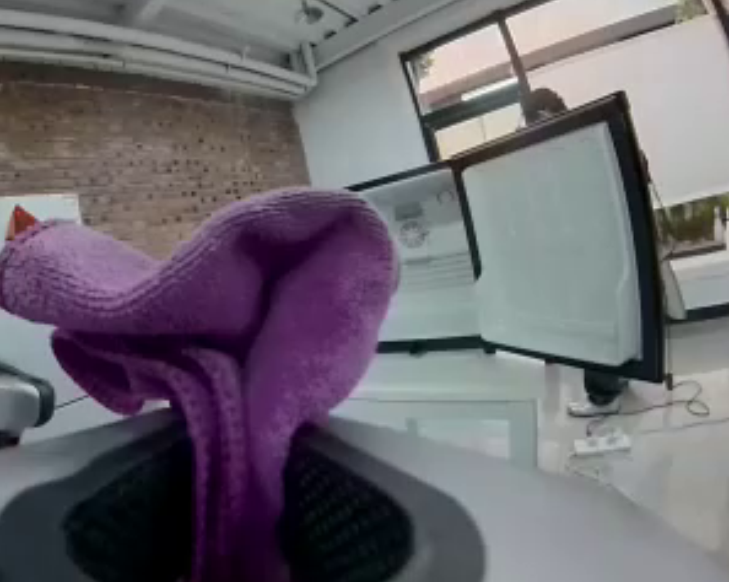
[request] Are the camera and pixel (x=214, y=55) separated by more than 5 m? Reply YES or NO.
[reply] NO.
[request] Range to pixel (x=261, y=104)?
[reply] 2.70 m or so.
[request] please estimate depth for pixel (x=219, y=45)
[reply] It's roughly 2.05 m from the lens.
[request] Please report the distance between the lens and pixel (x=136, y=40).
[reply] The camera is 1.41 m from pixel (x=136, y=40).
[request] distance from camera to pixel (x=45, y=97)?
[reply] Looks like 1.25 m.
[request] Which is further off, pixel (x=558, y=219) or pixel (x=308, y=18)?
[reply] That would be pixel (x=308, y=18).
